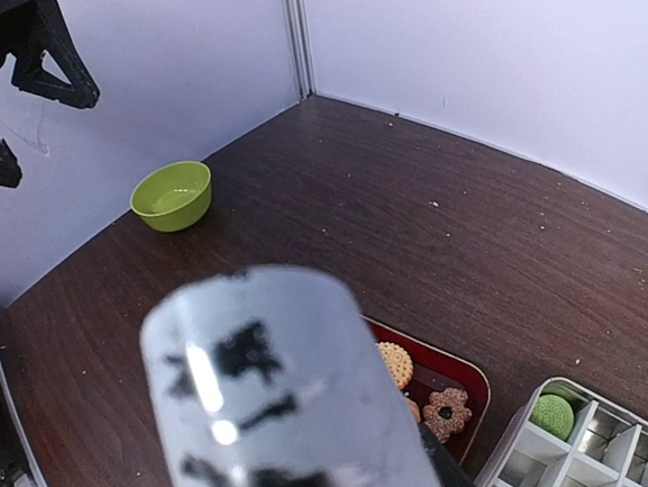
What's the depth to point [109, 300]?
Approx. 15.8 inches.
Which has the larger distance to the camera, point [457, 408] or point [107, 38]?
Point [107, 38].
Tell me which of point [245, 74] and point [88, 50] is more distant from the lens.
Point [245, 74].
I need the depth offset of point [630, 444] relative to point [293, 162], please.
Approx. -14.8 inches.
